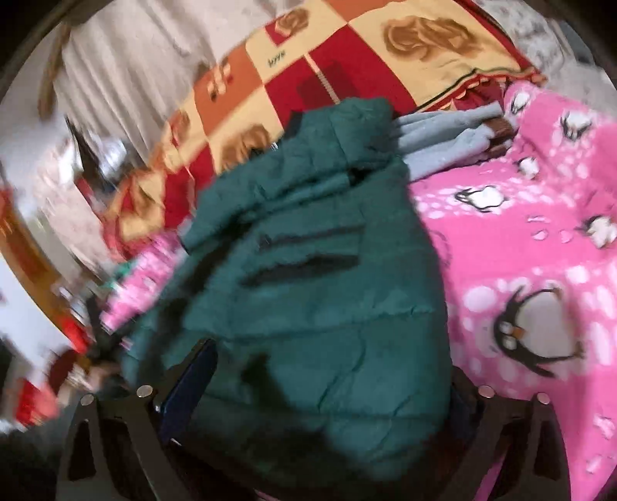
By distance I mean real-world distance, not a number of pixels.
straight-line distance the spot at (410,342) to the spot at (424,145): 33.9 cm.
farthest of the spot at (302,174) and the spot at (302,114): The spot at (302,114).
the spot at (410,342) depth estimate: 9.6 cm.
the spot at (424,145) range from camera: 30.3 cm.
